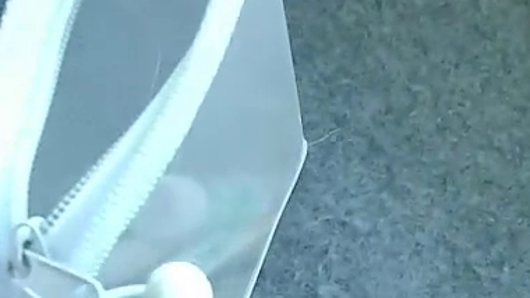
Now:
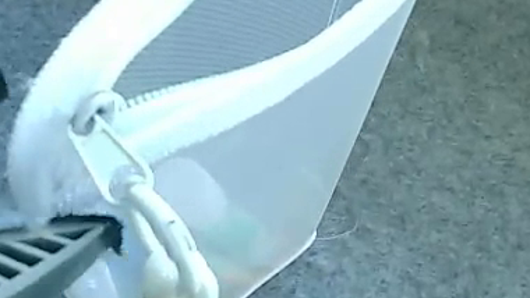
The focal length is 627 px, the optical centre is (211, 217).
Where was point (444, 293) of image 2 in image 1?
[478, 258]
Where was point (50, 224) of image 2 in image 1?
moved
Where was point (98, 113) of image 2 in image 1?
moved
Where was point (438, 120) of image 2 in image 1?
[495, 70]
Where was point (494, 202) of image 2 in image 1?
out of view
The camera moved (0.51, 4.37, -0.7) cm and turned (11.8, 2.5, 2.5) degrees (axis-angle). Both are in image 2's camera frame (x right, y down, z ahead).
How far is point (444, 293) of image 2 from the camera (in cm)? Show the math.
Match in image 1: (478, 258)
Lens distortion: small
With the camera's turn undone = (478, 258) rotated by (-11.8, -2.5, -2.5) degrees = (459, 378)
Shift in y = 378 - 293 = 85 px
Pixels from centre = 378 - 217 = 161 px
Depth = (focal length × move down - pixels from centre × move ahead) / shift = (627 × 4.37 - 161 × (-0.7)) / 85 = (2739.99 - (-112.7)) / 85 = 2852.69 / 85 = 33.6 cm
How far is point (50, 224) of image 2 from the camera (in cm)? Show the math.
Match in image 1: it moved, so can't triangulate
Estimated depth ≈ 12.8 cm
